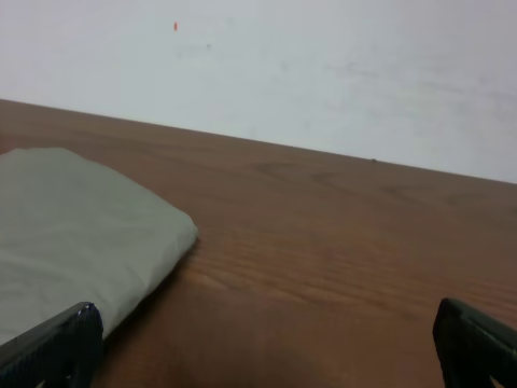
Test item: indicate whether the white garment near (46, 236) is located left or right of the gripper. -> left
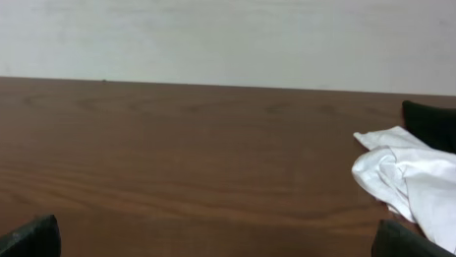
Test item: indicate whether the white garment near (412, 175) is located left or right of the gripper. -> right
